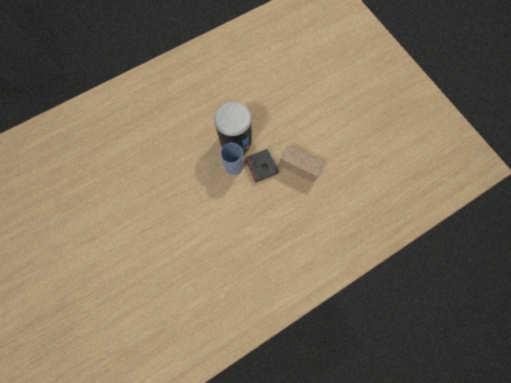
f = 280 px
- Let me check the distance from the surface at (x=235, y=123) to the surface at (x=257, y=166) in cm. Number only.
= 12
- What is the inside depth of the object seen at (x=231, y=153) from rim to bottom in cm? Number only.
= 7
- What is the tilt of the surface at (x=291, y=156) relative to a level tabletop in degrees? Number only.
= 0
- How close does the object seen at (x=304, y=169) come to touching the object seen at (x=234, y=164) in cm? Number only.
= 8
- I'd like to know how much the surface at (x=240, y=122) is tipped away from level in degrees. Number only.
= 0
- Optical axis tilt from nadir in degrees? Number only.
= 14
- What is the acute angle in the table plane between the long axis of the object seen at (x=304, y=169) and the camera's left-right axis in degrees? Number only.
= 28
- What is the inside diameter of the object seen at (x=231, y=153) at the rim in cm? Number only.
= 4
